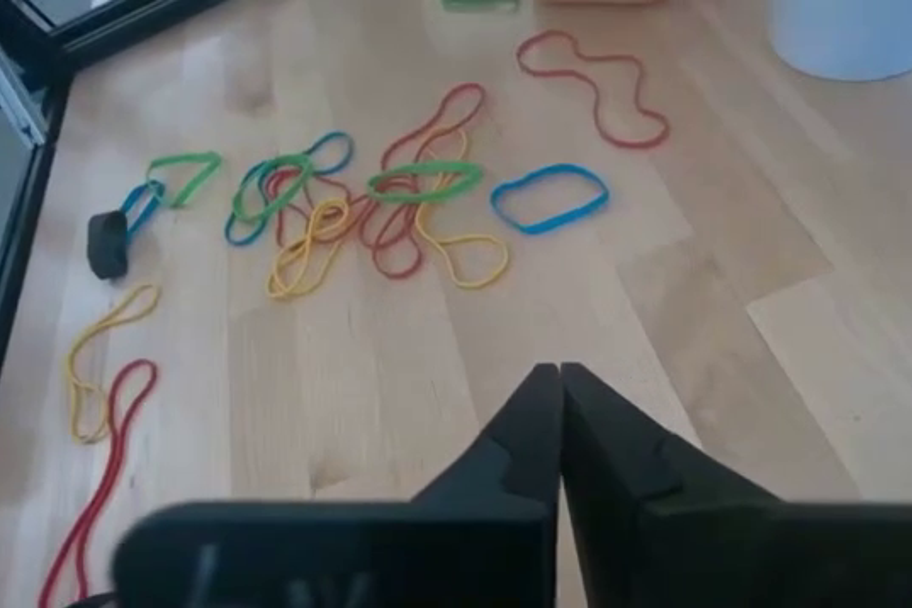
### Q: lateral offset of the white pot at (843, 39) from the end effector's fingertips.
17 centimetres right

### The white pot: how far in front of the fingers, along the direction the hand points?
23 centimetres

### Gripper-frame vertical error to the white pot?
8 centimetres up

